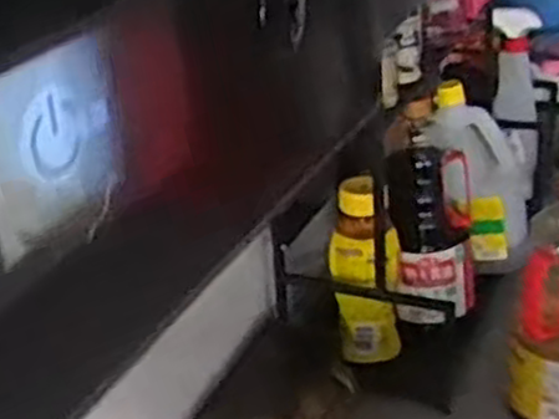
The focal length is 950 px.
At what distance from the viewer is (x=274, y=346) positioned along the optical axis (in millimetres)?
1042

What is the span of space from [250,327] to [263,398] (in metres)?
0.08

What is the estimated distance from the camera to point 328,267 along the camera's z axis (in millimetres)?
1088

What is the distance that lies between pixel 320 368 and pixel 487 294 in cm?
32.3

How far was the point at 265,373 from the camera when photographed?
1035 mm

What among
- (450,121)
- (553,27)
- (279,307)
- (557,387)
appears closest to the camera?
(557,387)

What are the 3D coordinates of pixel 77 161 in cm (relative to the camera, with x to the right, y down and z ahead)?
(-2.7, -0.6, 12.7)

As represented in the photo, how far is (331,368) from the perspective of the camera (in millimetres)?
1049

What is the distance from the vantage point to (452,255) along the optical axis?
3.611 ft

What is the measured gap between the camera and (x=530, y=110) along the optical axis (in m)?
1.38

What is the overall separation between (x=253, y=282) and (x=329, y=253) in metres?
0.10

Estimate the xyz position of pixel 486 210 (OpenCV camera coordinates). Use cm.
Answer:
(26.0, 0.2, 119.4)

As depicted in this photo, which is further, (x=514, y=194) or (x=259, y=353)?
(x=514, y=194)

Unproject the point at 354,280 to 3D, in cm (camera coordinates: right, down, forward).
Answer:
(8.3, 7.9, 105.6)

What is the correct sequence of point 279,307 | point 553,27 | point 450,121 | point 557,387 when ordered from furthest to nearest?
point 553,27, point 450,121, point 279,307, point 557,387

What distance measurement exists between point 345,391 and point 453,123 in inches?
15.27

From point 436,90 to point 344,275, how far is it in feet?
0.94

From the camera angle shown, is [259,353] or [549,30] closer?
[259,353]

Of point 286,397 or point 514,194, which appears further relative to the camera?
point 514,194

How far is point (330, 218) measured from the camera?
3.521 ft

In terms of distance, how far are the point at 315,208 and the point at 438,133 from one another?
0.22m

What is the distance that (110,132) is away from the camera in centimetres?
13.2

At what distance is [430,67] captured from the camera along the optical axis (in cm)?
111.5
